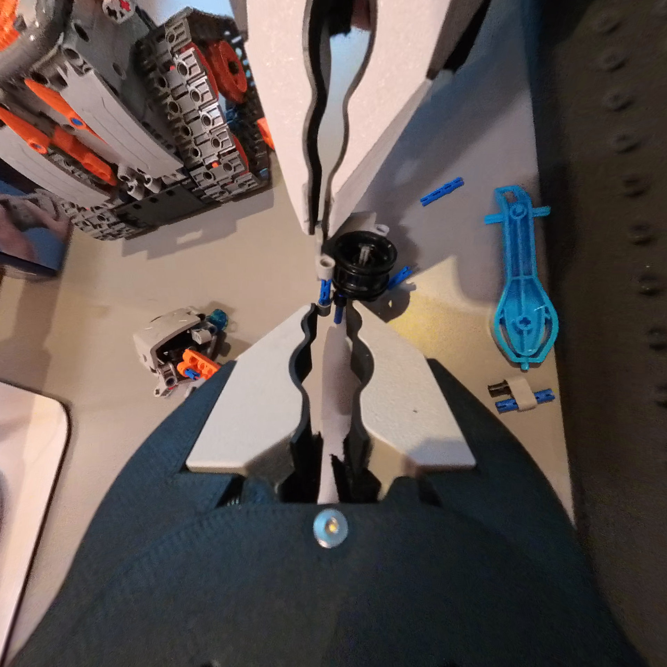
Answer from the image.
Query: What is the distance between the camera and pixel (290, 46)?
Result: Roughly 87mm from the viewpoint.
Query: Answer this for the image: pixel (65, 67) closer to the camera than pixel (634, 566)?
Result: Nope.
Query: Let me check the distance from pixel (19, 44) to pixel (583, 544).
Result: Close to 312mm.
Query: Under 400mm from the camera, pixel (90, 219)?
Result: Yep.
